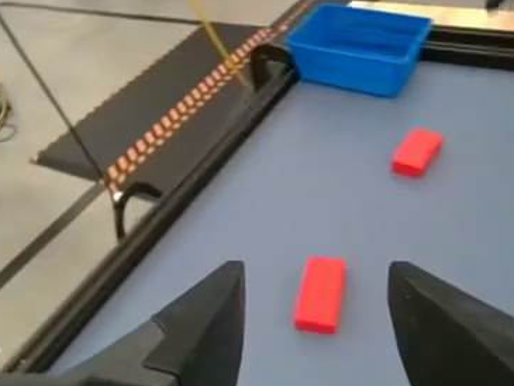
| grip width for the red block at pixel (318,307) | 3 centimeters. |
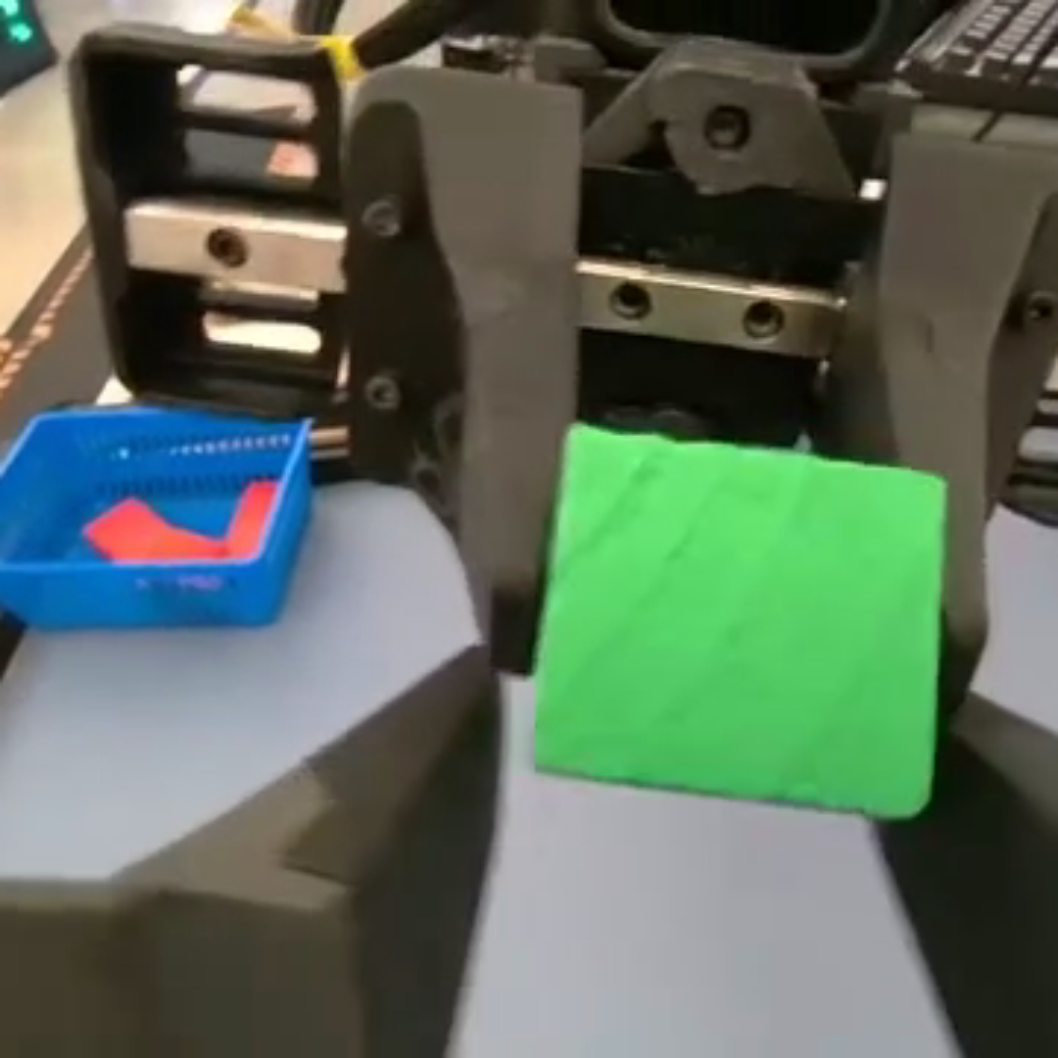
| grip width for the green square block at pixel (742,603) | 3 centimeters. |
